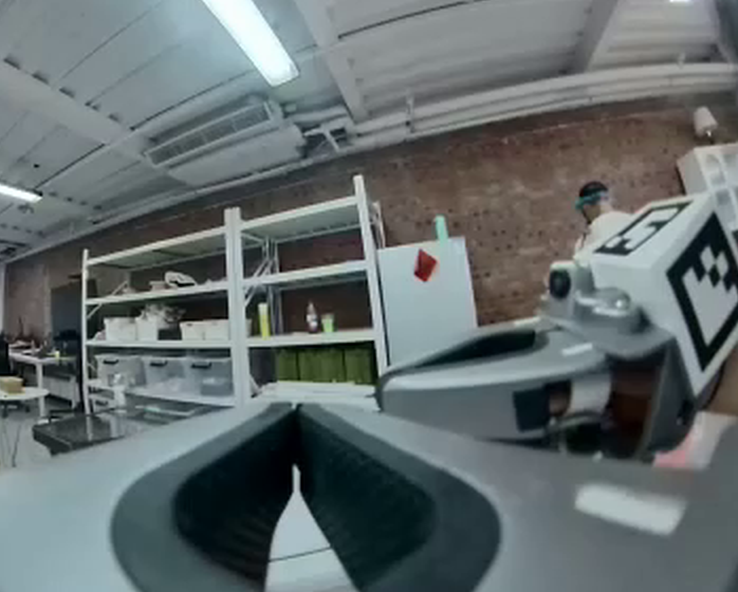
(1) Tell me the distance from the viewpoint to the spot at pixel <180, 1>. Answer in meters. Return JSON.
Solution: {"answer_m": 1.09}
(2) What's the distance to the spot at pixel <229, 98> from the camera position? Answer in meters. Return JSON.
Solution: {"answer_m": 2.04}
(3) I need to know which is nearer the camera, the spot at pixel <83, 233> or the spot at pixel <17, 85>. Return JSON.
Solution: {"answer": "spot at pixel <17, 85>"}
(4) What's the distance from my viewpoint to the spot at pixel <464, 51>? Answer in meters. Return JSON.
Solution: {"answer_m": 2.04}
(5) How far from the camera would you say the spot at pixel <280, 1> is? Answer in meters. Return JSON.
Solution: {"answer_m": 1.33}
